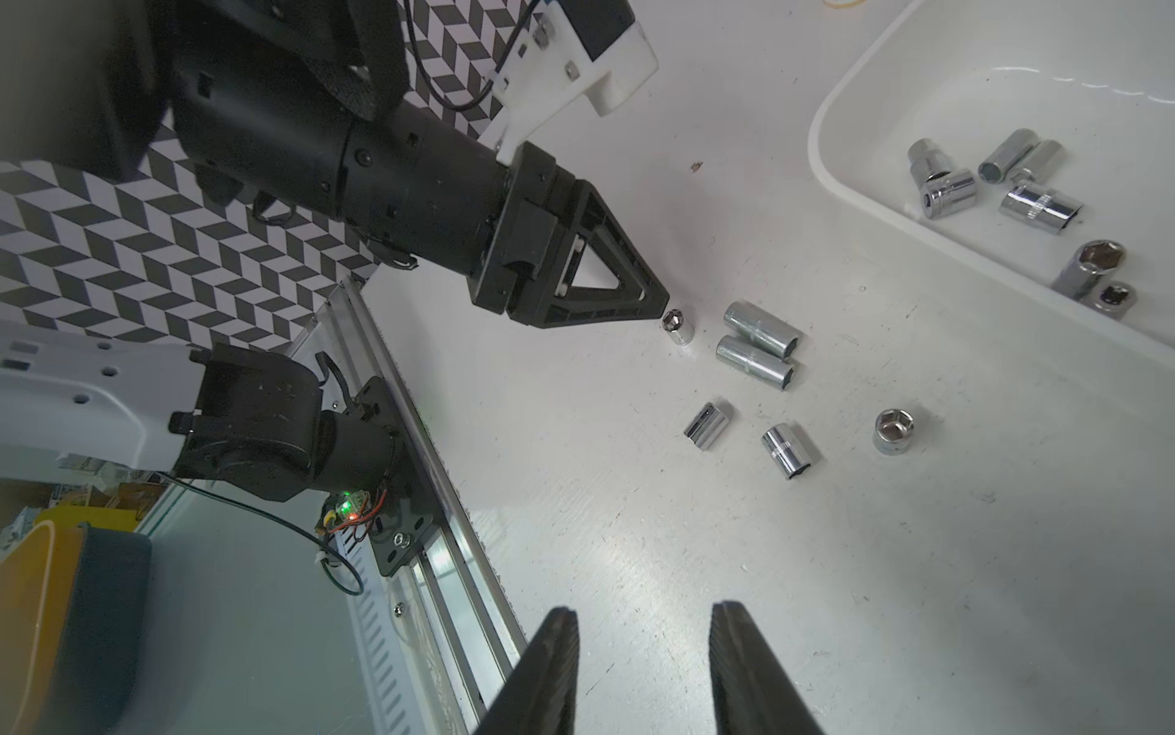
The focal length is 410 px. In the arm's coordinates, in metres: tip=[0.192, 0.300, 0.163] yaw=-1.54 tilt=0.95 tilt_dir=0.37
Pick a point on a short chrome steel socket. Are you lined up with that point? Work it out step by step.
Short chrome steel socket: pixel (1038, 205)
Spot straight below the gripper: (737, 593)
Offset right in the picture ≈ 0.170 m
Offset up in the picture ≈ 0.169 m
Picture right, in the arm's axes = (cos(yaw), sin(yaw)) = (cos(-1.54), sin(-1.54)) = (0.031, -1.000)
Picture up, in the arm's axes = (-sin(yaw), cos(yaw)) = (1.000, 0.031)
Move = offset right × picture right + offset up × picture up = 0.170 × (0.031, -1.000) + 0.169 × (1.000, 0.031) = (0.174, -0.165) m
Goal = tip + move = (0.192, 0.300) + (0.174, -0.165) = (0.366, 0.135) m
Distance to move = √(0.174² + (-0.165)²) = 0.240 m
Lined up (within 0.02 m)? 0.240 ≥ 0.02, so no
